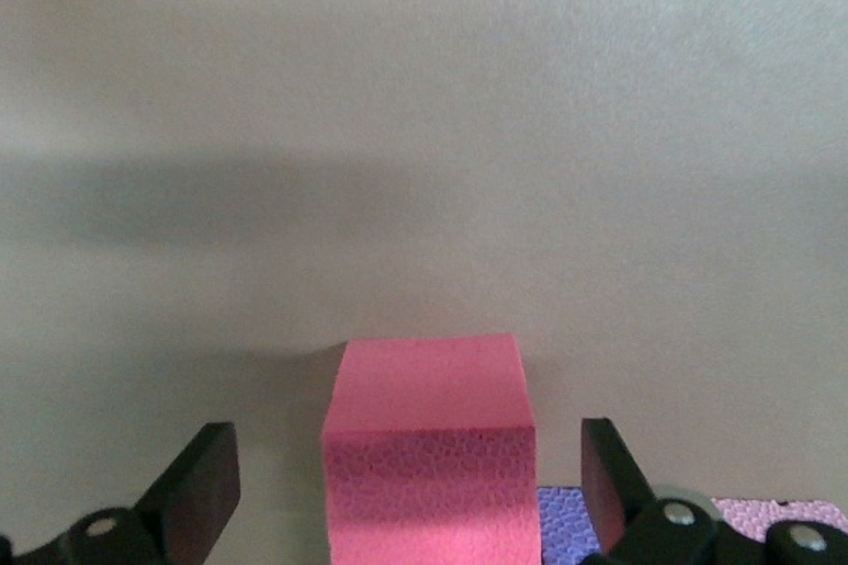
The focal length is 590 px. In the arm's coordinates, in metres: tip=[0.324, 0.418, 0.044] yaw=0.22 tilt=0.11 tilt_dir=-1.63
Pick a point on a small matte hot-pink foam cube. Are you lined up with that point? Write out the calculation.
Small matte hot-pink foam cube: pixel (431, 429)
Where the gripper would land: (410, 429)
Gap right in the picture ~ 0.006 m
Gap up in the picture ~ 0.005 m
Picture right, in the arm's axes = (cos(yaw), sin(yaw)) = (cos(0.22), sin(0.22)) = (0.976, 0.218)
Picture up, in the arm's axes = (-sin(yaw), cos(yaw)) = (-0.218, 0.976)
Move = gap right * picture right + gap up * picture up = 0.006 * (0.976, 0.218) + 0.005 * (-0.218, 0.976) = (0.005, 0.006) m
New position = tip + move = (0.324, 0.418) + (0.005, 0.006) = (0.329, 0.424) m
Distance to move = sqrt(0.005**2 + 0.006**2) = 0.008 m
Lined up (within 0.02 m)? 0.008 < 0.02, so yes
